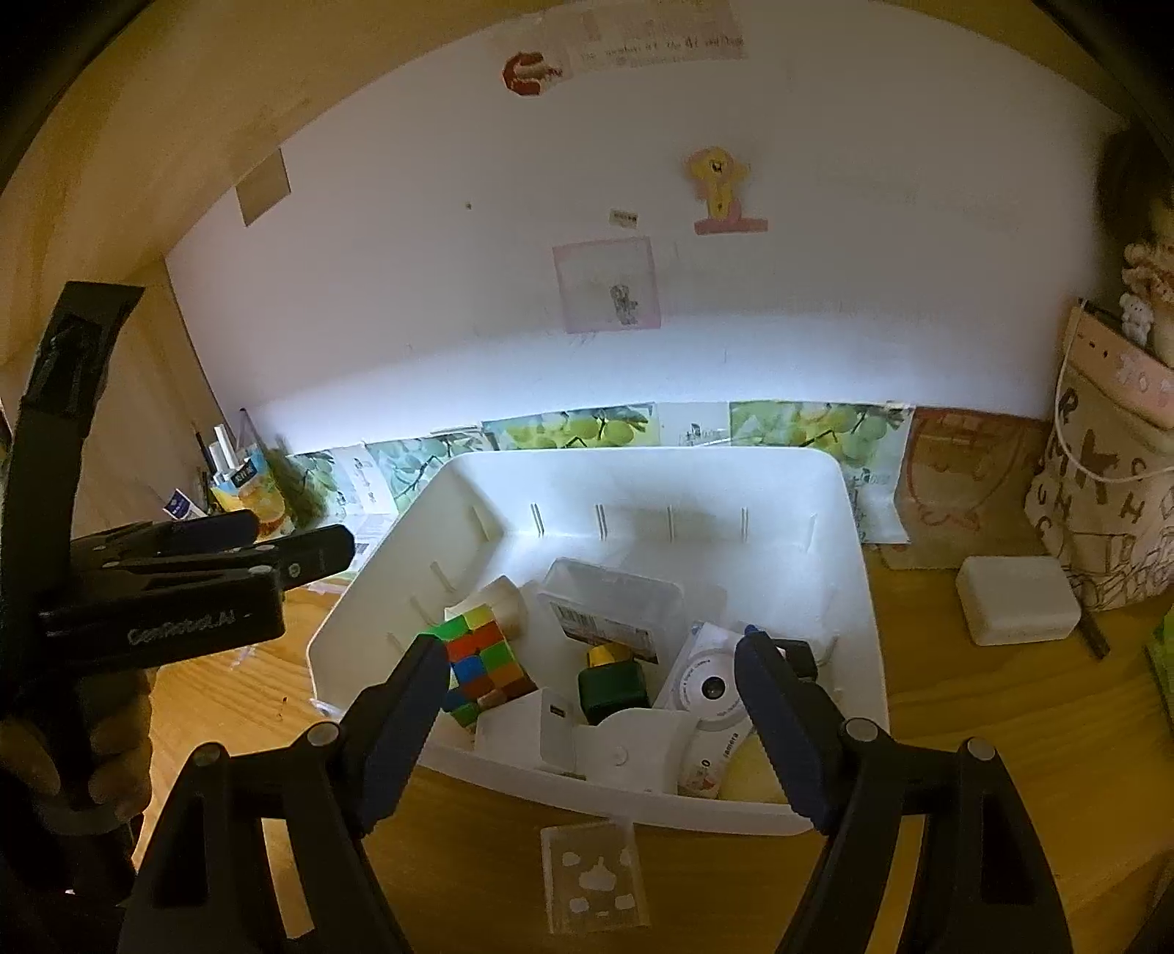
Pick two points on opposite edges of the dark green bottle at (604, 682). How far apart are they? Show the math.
Actual size ≈ 3.7 cm
Endpoints: (579, 691), (642, 670)
Size in the image = √((642 − 579)² + (691 − 670)²) = 66 px
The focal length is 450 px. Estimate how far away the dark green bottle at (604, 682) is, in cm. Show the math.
Distance = focal length × actual size / size in the image = 450 × 3.7 / 66 = 25.2 cm
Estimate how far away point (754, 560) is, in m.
0.334
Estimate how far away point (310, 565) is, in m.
0.138
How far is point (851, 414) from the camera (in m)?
0.302
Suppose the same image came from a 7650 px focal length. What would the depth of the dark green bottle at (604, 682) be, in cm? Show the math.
Distance = focal length × actual size / size in the image = 7650 × 3.7 / 66 = 428.9 cm
